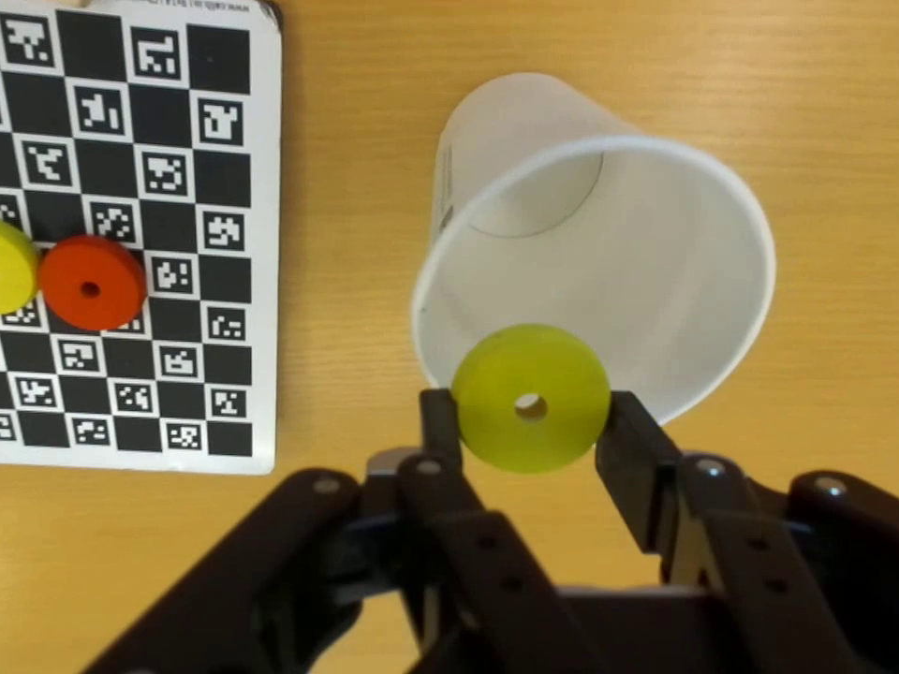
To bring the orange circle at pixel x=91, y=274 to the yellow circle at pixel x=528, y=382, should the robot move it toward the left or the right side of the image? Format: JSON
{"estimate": "right"}
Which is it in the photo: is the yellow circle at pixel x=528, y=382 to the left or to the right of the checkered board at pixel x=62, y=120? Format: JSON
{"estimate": "right"}
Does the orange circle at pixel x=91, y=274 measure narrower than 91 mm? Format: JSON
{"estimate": true}
